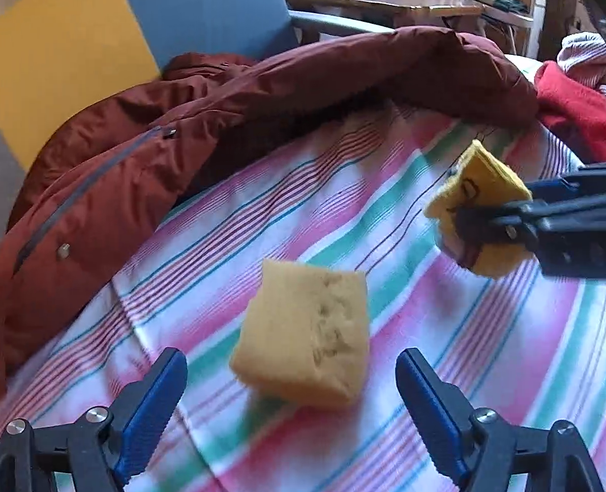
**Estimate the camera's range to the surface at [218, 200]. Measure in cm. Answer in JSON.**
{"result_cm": 23.3}

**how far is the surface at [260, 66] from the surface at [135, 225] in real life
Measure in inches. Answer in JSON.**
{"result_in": 6.3}

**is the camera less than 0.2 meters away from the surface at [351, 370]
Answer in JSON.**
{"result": true}

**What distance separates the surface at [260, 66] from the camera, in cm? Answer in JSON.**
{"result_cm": 22.6}

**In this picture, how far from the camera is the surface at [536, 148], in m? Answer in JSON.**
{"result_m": 0.244}

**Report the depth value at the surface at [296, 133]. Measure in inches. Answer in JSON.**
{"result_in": 10.9}

